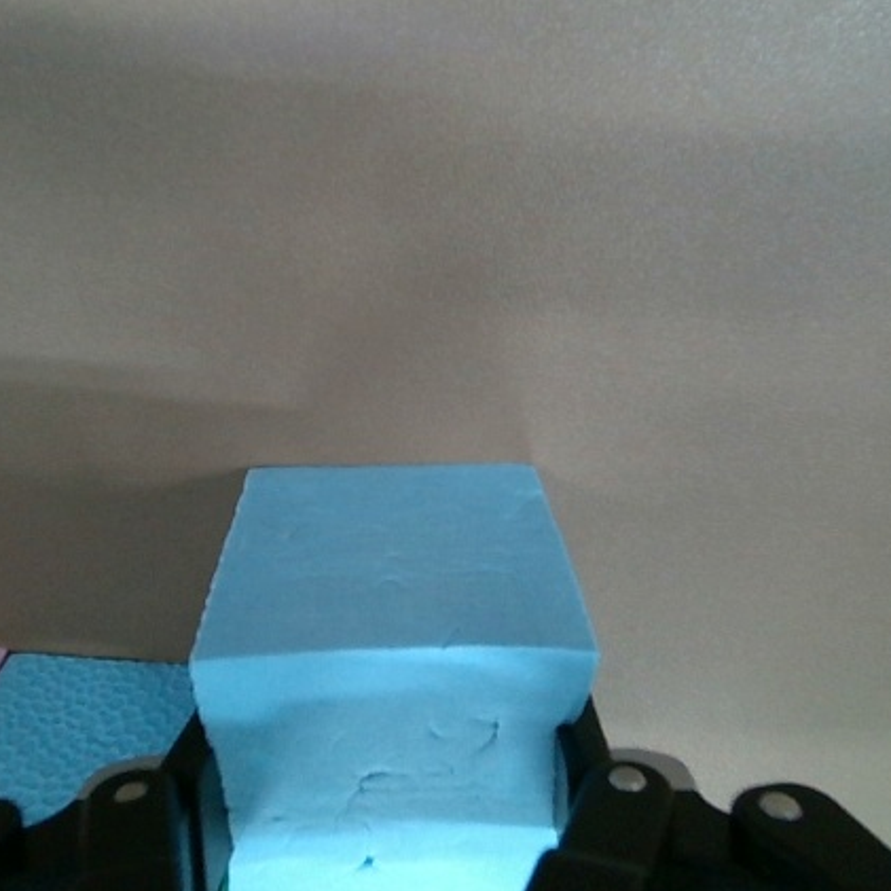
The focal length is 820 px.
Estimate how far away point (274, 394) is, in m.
0.165
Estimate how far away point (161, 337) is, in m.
0.159
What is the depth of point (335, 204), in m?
0.149
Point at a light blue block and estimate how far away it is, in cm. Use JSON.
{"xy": [394, 655], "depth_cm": 12.3}
